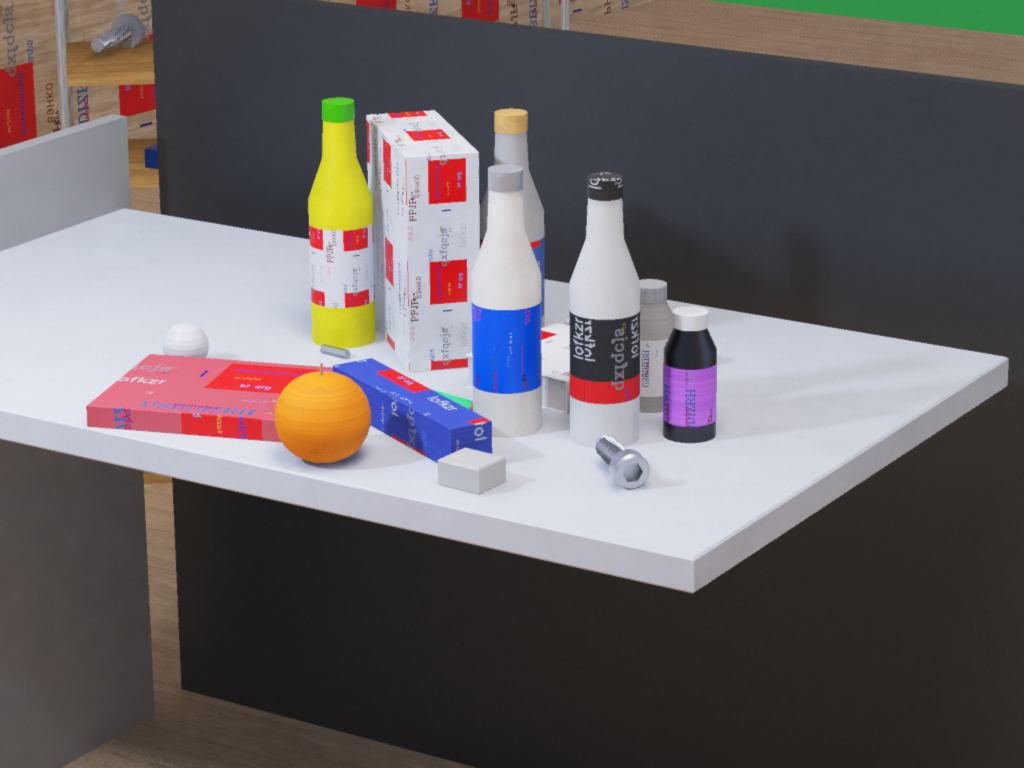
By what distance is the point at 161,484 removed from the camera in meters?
4.362

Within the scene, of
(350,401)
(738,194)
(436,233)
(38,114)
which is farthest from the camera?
(38,114)

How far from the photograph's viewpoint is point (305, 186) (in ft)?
11.097

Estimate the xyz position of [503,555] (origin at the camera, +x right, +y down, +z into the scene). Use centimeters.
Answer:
(-0.9, 18.6, 337.3)

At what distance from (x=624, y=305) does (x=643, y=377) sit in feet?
0.430

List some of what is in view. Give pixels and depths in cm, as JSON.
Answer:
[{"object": "bottle", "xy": [507, 314], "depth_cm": 264.0}]

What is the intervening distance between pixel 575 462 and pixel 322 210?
0.421 metres

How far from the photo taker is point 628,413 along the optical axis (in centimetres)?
264.4

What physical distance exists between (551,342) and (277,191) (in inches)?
26.24

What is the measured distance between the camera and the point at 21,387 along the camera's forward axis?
281.7 cm

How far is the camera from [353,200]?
9.454ft

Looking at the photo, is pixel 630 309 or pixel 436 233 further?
pixel 436 233

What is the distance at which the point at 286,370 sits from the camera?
279.3 centimetres

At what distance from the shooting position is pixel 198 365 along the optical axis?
280.9cm

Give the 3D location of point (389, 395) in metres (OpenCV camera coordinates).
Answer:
(-0.105, 0.010, 2.668)

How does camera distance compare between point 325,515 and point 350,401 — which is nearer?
point 350,401

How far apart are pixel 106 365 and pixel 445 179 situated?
1.199 ft

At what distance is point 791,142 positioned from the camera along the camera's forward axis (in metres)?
3.043
